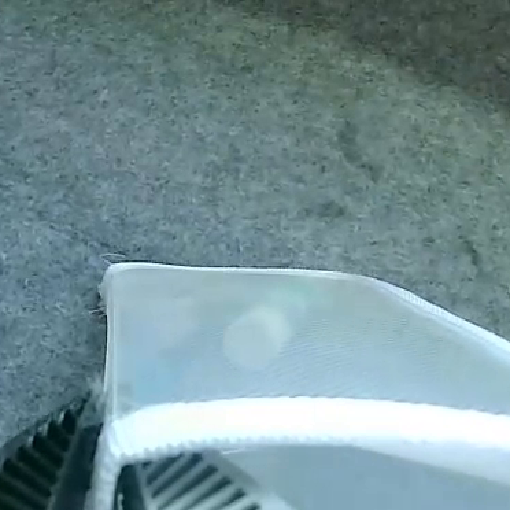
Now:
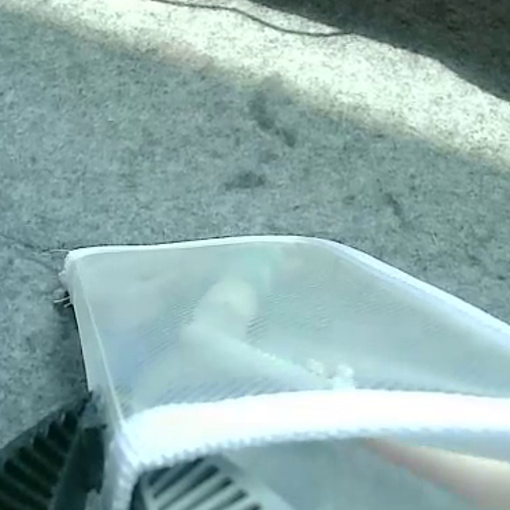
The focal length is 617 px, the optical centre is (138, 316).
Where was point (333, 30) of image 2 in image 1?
[431, 71]
